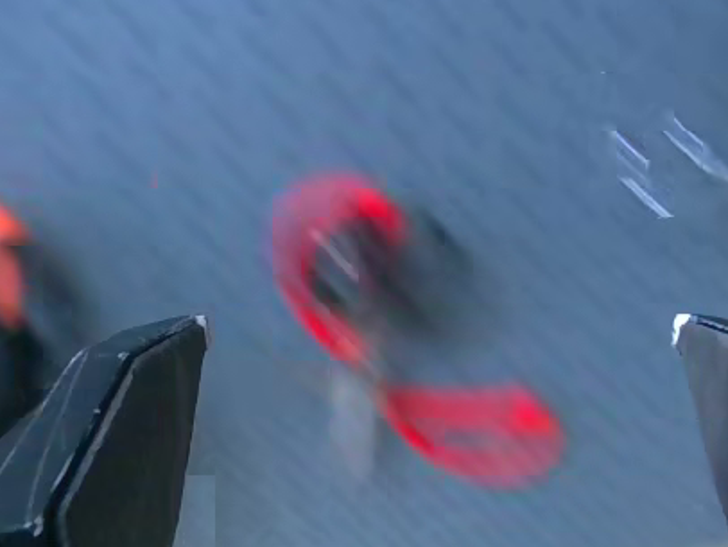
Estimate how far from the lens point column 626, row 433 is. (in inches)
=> Estimated at 14.6 inches.
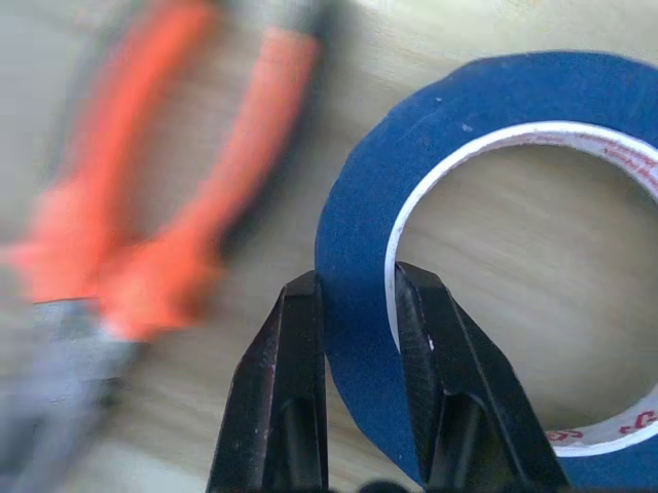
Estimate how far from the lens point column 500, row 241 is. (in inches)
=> Estimated at 4.3 inches.
